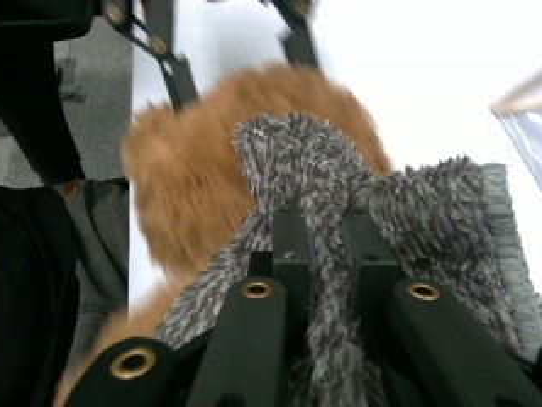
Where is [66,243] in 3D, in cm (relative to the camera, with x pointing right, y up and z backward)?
(-19.6, -3.8, -35.7)

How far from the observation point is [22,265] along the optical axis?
0.31 metres

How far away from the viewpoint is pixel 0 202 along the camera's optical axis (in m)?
0.37

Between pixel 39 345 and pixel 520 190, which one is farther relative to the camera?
pixel 39 345

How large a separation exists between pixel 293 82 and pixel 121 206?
31.4cm

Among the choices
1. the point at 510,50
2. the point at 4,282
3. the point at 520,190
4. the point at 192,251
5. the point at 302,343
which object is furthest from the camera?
the point at 510,50

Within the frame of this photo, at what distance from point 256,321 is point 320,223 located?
0.04 metres

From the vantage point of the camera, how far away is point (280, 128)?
0.448ft

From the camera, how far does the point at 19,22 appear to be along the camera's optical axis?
332 mm

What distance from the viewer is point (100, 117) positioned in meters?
1.26

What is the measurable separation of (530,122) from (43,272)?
430mm

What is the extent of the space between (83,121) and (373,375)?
1.38 metres

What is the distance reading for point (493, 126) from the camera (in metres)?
0.30

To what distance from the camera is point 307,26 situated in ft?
0.59

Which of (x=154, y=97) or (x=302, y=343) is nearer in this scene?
(x=302, y=343)

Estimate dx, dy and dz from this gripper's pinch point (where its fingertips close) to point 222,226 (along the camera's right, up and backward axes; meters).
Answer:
(-0.029, 0.000, -0.022)

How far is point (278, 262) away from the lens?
7.4 centimetres

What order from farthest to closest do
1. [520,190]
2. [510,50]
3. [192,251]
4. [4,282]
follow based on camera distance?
[510,50]
[4,282]
[520,190]
[192,251]

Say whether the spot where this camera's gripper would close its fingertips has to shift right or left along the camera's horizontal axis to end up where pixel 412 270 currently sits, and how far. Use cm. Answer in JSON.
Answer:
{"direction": "right", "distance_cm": 2.3}

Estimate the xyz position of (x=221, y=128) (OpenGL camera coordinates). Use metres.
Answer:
(-0.021, 0.033, -0.160)

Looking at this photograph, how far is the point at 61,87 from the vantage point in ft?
4.37

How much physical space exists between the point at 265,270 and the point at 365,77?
0.29 m

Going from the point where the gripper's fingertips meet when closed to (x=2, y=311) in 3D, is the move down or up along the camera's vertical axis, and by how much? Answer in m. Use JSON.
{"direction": "down", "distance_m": 0.072}

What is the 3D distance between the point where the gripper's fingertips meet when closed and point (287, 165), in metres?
0.02

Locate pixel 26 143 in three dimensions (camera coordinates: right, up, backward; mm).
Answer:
(-313, 77, -475)

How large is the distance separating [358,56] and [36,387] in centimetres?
38.2

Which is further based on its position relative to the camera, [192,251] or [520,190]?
[520,190]
